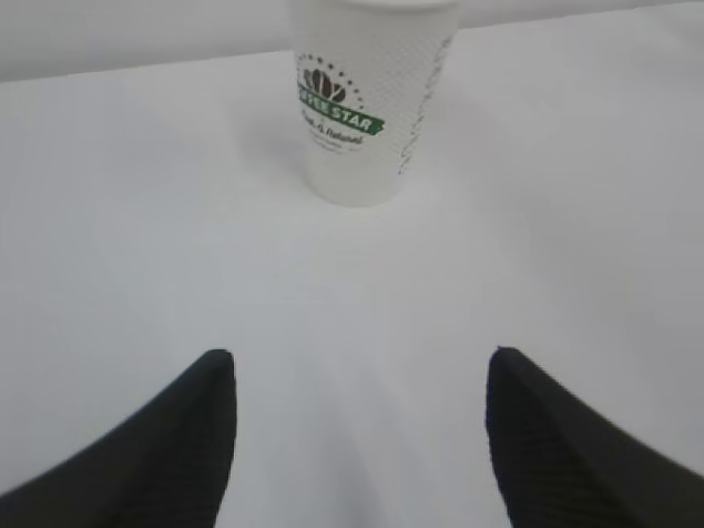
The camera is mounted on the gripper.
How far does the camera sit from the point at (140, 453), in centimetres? 8.0 cm
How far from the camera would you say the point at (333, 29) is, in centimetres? 22.7 cm
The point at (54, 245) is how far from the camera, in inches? 10.8 in
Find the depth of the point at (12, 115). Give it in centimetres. 35.0 cm
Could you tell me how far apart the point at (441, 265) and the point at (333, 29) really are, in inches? 5.0 in
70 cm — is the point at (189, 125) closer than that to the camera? yes
